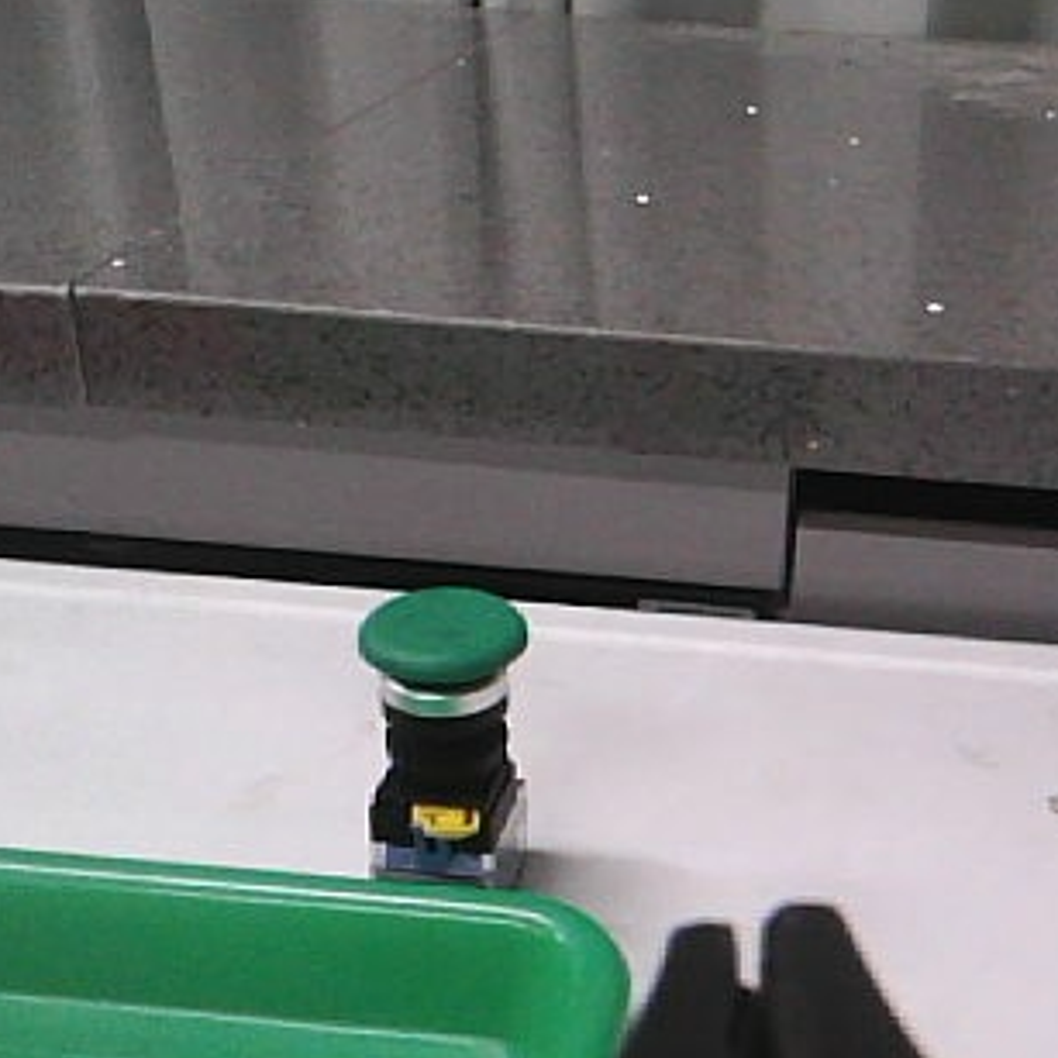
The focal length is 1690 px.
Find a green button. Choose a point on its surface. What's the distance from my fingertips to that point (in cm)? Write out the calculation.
Where the fingertips would meet: at (784, 1046), depth ≈ 11.7 cm
Green button: at (449, 635), depth ≈ 38.1 cm
Forward = object depth - fingertip depth = 38.1 - 11.7 = 26.4 cm
Right of the fingertips ≈ -6.8 cm
Down from the fingertips ≈ -2.0 cm
Distance = √(forward² + right² + down²) = √(26.4² + (-6.8)² + (-2.0)²) = 27.3 cm
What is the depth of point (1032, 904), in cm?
42.7
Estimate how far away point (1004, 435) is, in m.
0.511
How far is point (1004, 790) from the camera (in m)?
0.473
